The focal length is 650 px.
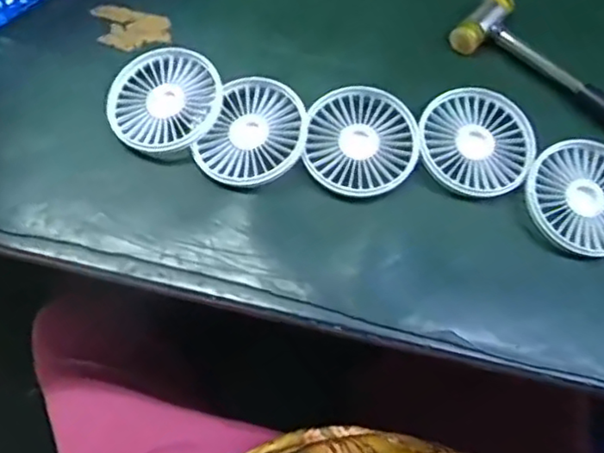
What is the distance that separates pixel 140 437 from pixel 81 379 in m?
0.089

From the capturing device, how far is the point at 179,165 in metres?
0.479

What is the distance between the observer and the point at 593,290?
0.478 meters

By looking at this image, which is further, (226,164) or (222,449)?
(222,449)

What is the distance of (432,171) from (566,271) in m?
0.121

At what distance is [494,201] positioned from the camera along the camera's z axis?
0.493m

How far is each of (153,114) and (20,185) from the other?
113 millimetres

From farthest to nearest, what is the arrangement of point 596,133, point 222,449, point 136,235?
point 222,449
point 596,133
point 136,235

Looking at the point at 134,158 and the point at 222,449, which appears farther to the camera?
the point at 222,449

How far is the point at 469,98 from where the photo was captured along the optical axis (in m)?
0.518

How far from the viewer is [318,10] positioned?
0.550 metres

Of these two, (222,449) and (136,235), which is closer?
(136,235)

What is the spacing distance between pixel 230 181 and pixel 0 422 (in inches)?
35.28

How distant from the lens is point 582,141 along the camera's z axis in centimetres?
50.5

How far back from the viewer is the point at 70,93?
0.500 metres

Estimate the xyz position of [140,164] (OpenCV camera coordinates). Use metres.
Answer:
(-0.122, -0.047, 0.478)

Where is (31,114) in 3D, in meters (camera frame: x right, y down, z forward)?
(-0.210, -0.087, 0.488)

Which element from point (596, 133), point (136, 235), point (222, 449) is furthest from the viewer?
point (222, 449)

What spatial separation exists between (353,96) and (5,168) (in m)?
0.272

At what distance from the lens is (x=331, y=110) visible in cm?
50.7

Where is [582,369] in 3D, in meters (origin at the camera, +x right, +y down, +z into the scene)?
(0.189, 0.097, 0.450)

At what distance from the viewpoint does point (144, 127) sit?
48.5 cm

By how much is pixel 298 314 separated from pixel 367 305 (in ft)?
0.287
